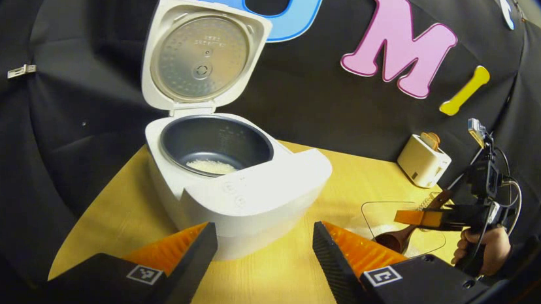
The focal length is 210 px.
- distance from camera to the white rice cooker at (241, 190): 214 millimetres
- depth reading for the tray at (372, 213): 497 millimetres
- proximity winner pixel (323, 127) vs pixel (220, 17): pixel (220, 17)
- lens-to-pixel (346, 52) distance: 454 millimetres
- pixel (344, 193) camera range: 554 millimetres
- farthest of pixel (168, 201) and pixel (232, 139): pixel (232, 139)
